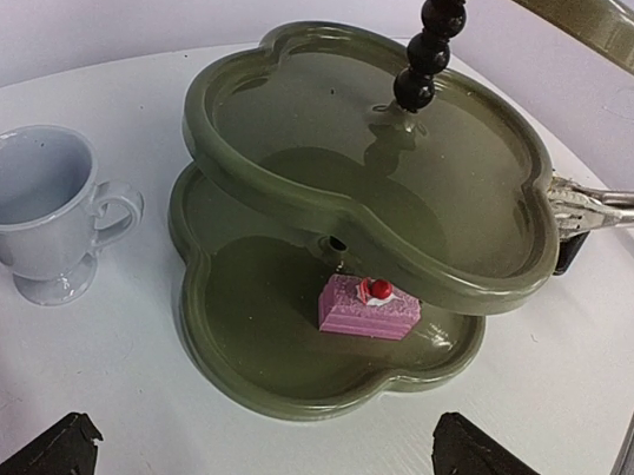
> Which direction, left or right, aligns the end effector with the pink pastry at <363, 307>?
right
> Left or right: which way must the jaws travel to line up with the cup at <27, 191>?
left
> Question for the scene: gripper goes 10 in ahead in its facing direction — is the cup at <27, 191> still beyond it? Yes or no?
No.
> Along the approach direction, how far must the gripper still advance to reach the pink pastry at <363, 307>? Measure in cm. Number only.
15.1
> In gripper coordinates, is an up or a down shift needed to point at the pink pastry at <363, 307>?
down
